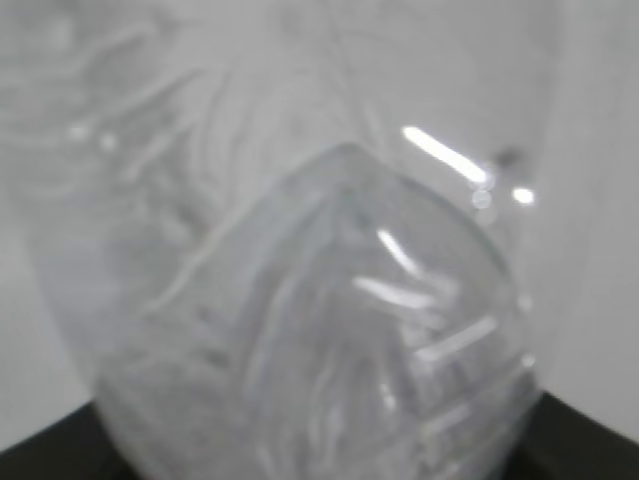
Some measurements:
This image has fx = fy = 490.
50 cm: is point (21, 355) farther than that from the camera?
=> No
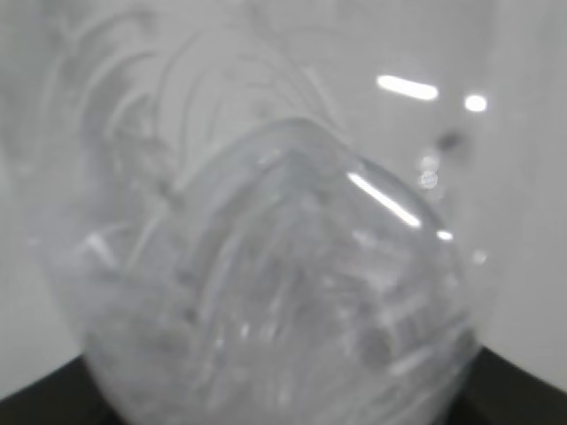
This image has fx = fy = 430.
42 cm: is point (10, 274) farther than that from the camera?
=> No
